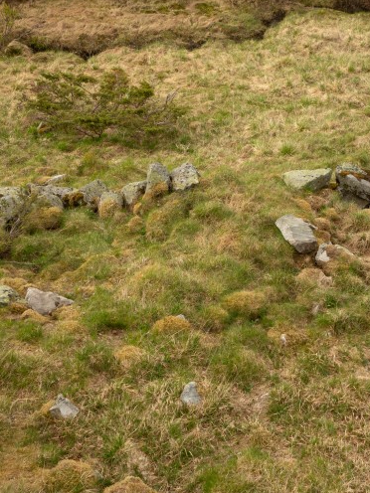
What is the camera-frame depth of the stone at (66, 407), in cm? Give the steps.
Edge pixels: (55, 400), (77, 416)
Physical span across the line of sight ≈ 28.1 cm
Span in the image = √((77 − 55)² + (416 − 400)²) = 27 px
Focal length ≈ 490 px
Depth = focal length × physical span / span in the image = 490 × 28.1 / 27 = 510.0 cm
